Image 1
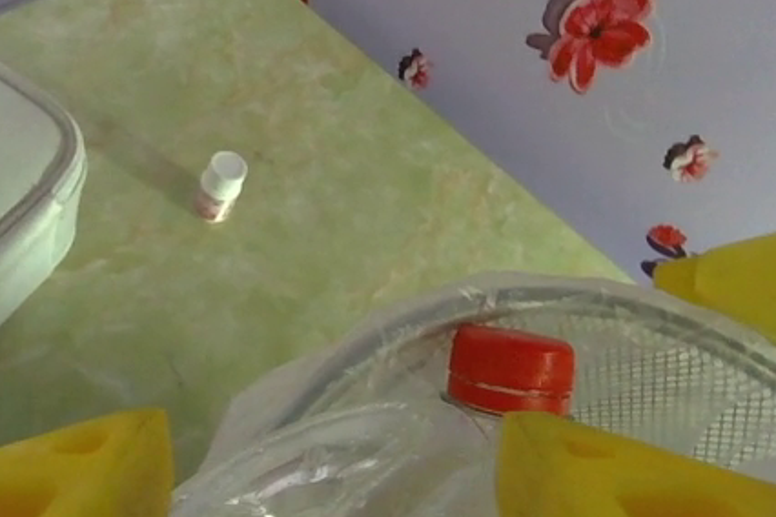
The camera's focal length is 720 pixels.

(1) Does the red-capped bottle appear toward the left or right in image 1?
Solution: right
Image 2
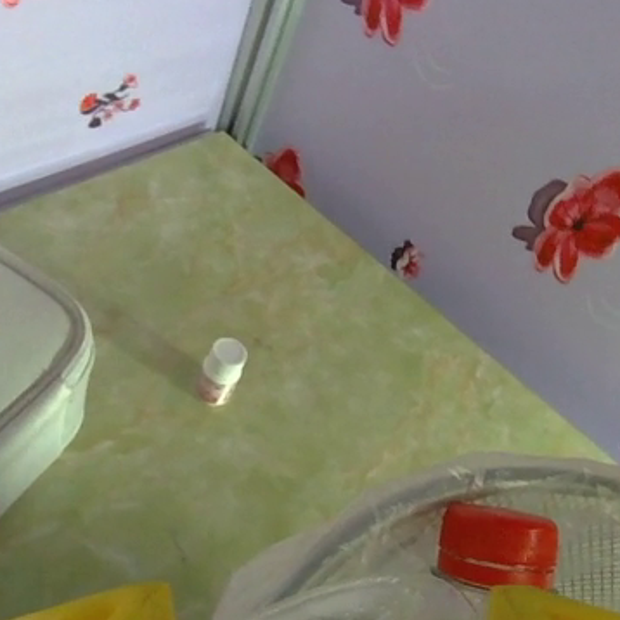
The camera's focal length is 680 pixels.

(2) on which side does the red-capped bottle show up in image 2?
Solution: right
